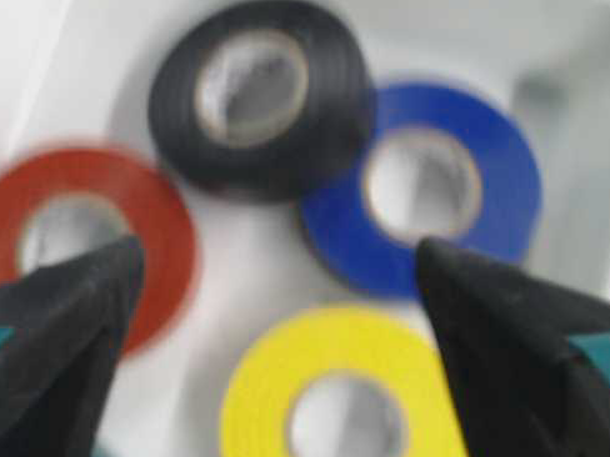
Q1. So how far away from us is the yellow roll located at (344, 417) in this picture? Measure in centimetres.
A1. 24.0 centimeters.

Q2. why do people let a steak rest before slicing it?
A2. resting helps the meat hold on to more of its juices when you cut it.

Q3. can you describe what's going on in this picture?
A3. several rolls of tape in different colours, black, blue, red and yellow, are sitting on a pale surface. the dark tips of a gripper poke in from the lower left and lower right. the whole shot is pretty blurry.

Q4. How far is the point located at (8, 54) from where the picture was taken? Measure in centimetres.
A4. 25.3 centimeters.

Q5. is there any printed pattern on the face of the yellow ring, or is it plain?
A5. it looks plain, with no pattern visible.

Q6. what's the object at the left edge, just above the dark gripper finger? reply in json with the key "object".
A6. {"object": "red roll of tape"}

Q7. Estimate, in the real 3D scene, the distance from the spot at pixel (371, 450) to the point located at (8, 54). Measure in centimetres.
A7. 17.0 centimeters.

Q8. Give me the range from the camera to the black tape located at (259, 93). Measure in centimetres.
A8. 24.8 centimeters.

